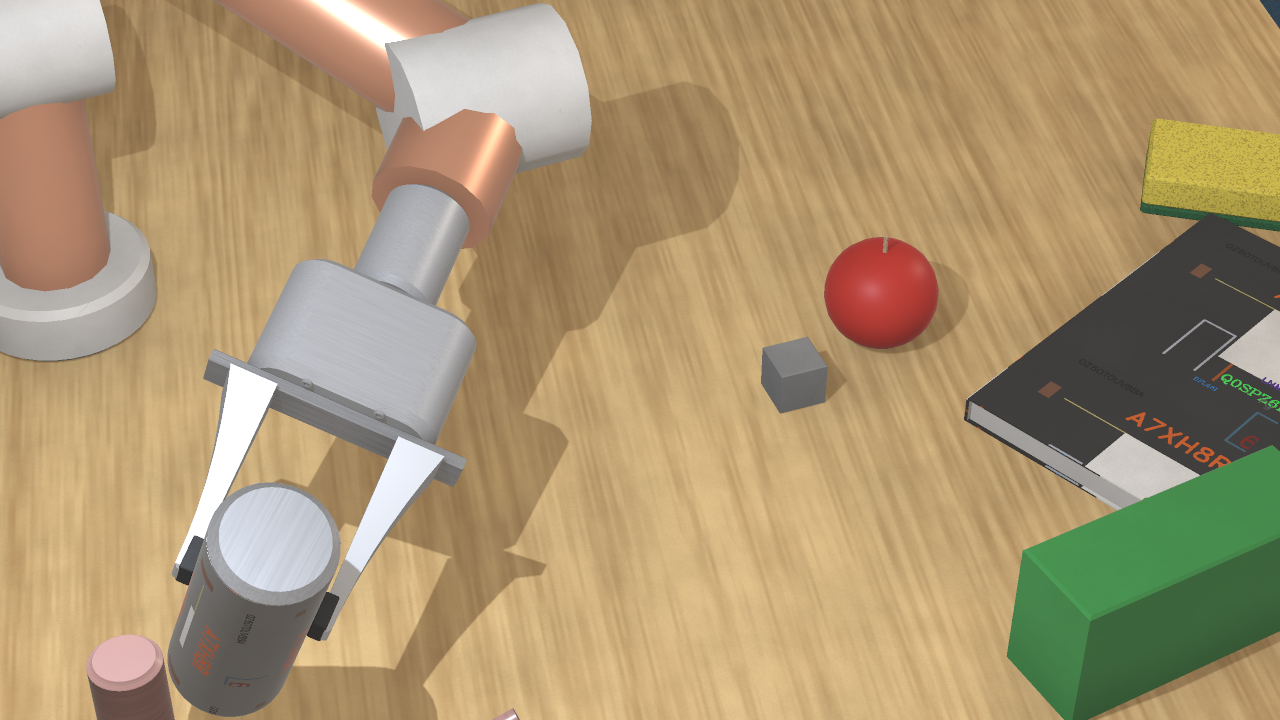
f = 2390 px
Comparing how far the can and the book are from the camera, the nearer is the can.
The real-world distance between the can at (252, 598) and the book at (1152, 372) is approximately 0.54 metres.
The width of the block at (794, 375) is 0.04 metres.
